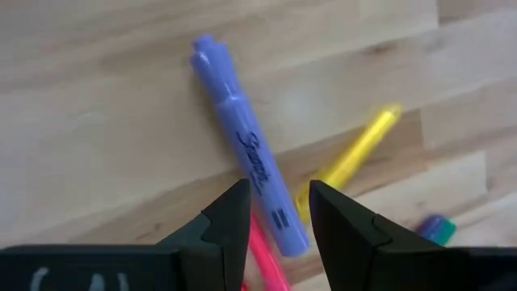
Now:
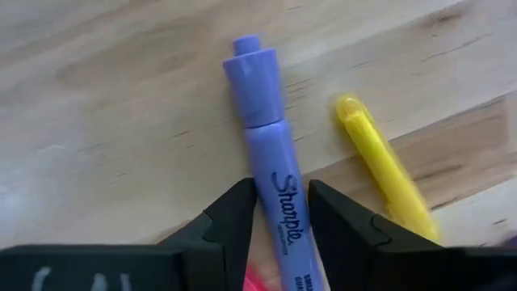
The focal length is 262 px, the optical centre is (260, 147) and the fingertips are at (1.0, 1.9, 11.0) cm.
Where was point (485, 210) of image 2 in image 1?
[410, 193]
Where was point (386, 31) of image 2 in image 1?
[338, 54]
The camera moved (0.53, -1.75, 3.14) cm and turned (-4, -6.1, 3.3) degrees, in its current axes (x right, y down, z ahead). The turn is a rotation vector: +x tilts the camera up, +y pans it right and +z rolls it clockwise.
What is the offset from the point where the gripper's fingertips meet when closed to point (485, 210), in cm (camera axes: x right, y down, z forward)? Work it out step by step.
Same point in image 1: (410, 193)
Lens distortion: small
Without the rotation = (410, 193) rotated by (4, 6.1, -3.3) degrees = (450, 167)
Parallax in y = 167 − 210 = -43 px
Pixels from centre = 167 − 147 = 20 px
Depth = (focal length × move down − pixels from centre × move ahead) / parallax = (262 × (-1.75) − 20 × 3.14) / (-43) = (-458.5 − 62.8) / (-43) = -521.3 / (-43) = 12.1 cm
Right of the camera ≈ 10.6 cm
Down from the camera ≈ 2.9 cm
Offset = (right, down, depth) − fingertips = (10.6, 2.9, 12.1) − (1.0, 1.9, 11.0) = (9.6, 1.0, 1.1) cm
Is that point where the fingertips would close? no
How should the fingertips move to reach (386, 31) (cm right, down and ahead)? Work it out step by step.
Same point in image 1: (338, 54)
Lens distortion: small
Without the rotation = (338, 54) rotated by (4, 6.1, -3.3) degrees = (366, 23)
Parallax in x = 366 − 386 = -20 px
Pixels from centre = 366 − 260 = 106 px
Depth = (focal length × move right − pixels from centre × move ahead) / parallax = (262 × 0.53 − 106 × 3.14) / (-20) = (138.86 − 332.84) / (-20) = -193.98 / (-20) = 9.7 cm
Right of the camera = (x − centre x) × depth / focal length = (386 − 260) × 9.7 / 262 = 4.7 cm
Down from the camera = (y − centre y) × depth / focal length = (31 − 147) × 9.7 / 262 = -4.3 cm
Offset = (right, down, depth) − fingertips = (4.7, -4.3, 9.7) − (1.0, 1.9, 11.0) = (3.7, -6.2, -1.3) cm
Is that point where the fingertips would close? no
